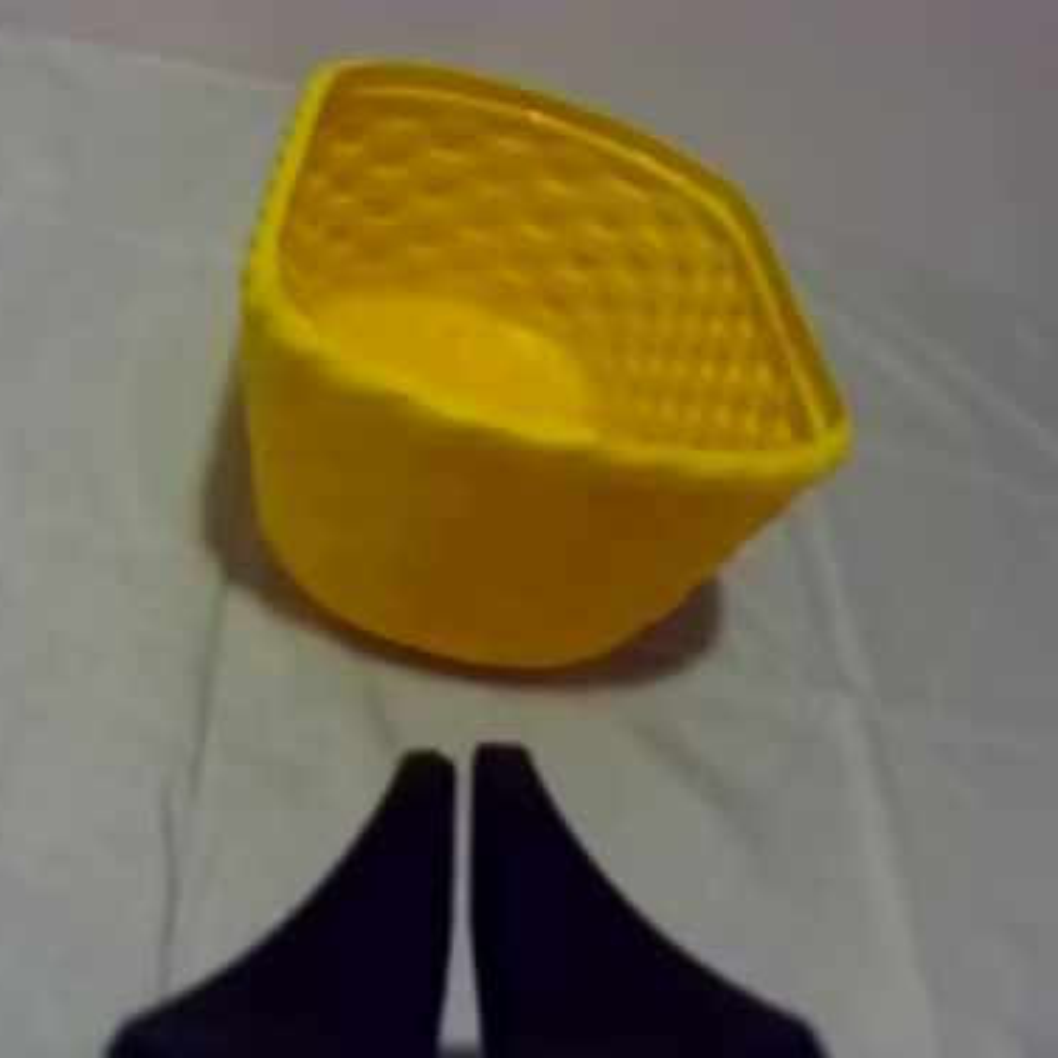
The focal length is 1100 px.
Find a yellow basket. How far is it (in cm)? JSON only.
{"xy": [530, 479], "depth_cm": 27.0}
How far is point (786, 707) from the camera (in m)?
0.377
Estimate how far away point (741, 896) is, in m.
0.315
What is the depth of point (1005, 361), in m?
0.650
